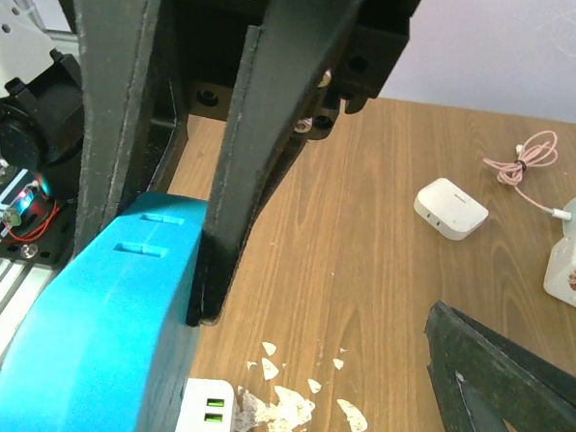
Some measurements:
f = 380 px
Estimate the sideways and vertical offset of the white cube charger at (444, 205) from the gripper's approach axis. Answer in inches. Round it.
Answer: right by 7in and down by 4in
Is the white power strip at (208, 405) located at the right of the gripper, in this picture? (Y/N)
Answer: N
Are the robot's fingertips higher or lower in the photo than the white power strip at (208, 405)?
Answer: higher
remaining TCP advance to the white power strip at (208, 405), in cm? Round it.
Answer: about 10cm
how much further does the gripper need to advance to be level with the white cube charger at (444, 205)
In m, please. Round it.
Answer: about 0.28m
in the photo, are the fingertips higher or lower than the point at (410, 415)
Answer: higher
